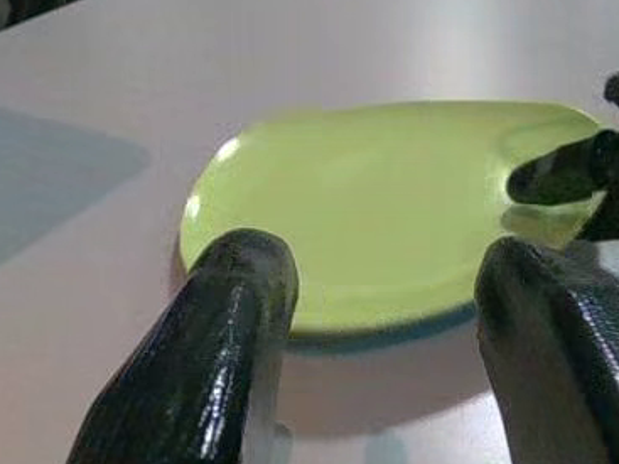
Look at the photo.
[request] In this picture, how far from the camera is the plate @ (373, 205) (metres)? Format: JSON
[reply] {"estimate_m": 0.362}
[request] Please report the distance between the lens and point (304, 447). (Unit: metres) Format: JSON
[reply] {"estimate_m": 0.245}
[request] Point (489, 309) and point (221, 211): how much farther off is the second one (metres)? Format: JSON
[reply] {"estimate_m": 0.275}
